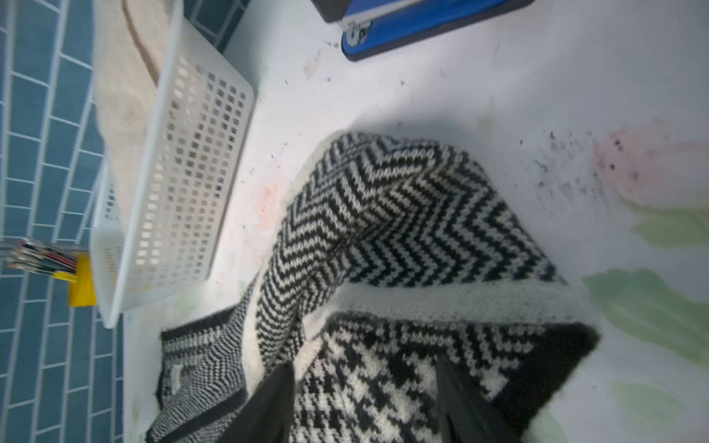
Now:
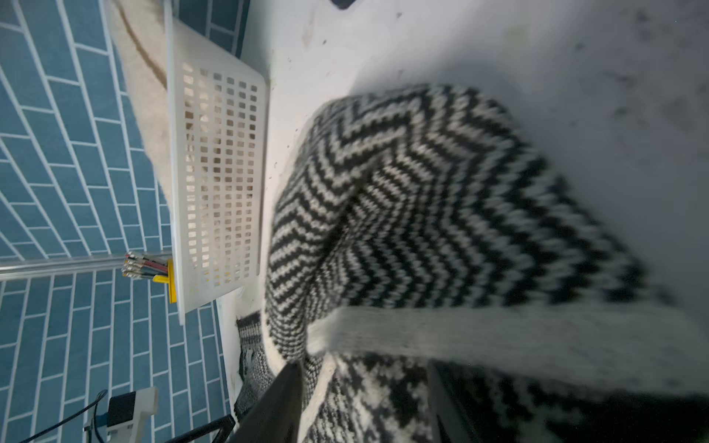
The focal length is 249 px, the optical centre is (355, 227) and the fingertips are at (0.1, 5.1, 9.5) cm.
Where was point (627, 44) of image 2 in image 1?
[545, 148]
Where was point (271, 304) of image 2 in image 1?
[272, 294]
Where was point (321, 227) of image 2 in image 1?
[341, 228]
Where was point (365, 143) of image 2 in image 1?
[393, 171]
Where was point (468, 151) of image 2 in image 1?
[459, 189]
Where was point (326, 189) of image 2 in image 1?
[355, 199]
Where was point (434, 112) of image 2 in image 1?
[441, 161]
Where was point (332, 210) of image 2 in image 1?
[354, 216]
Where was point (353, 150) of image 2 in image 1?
[383, 174]
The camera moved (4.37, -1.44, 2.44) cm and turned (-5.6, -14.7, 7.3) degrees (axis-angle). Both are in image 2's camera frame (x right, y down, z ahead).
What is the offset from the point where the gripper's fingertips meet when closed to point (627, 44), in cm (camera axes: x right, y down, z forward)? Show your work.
In image 1: (545, 148)
Lens distortion: small
Corrected for the turn = (545, 148) rotated by (5.6, 14.7, -7.3) degrees = (670, 55)
Shift in x = 670 − 627 = 43 px
Pixels from centre = 670 − 355 = 315 px
Depth = (focal length × move right − pixels from centre × move ahead) / shift = (249 × 4.37 − 315 × 2.44) / 43 = (1088.13 − 768.6) / 43 = 319.53 / 43 = 7.4 cm
Right of the camera ≈ 8.1 cm
Down from the camera ≈ -5.1 cm
Offset = (right, down, depth) − fingertips = (8.1, -5.1, 7.4) − (0.1, 5.1, 9.5) = (8.0, -10.2, -2.1) cm
Would the fingertips close on that exact spot? no
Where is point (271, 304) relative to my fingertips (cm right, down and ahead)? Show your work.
In image 1: (272, 294)
Lens distortion: small
Corrected for the turn = (272, 294) rotated by (5.6, 14.7, -7.3) degrees = (347, 271)
Shift in x = 347 − 271 = 76 px
Pixels from centre = 347 − 355 = -8 px
Depth = (focal length × move right − pixels from centre × move ahead) / shift = (249 × 4.37 − (-8) × 2.44) / 76 = (1088.13 − (-19.52)) / 76 = 1107.65 / 76 = 14.6 cm
Right of the camera ≈ -5.0 cm
Down from the camera ≈ 4.2 cm
Offset = (right, down, depth) − fingertips = (-5.0, 4.2, 14.6) − (0.1, 5.1, 9.5) = (-5.1, -0.9, 5.1) cm
Would the fingertips close on that exact spot? no
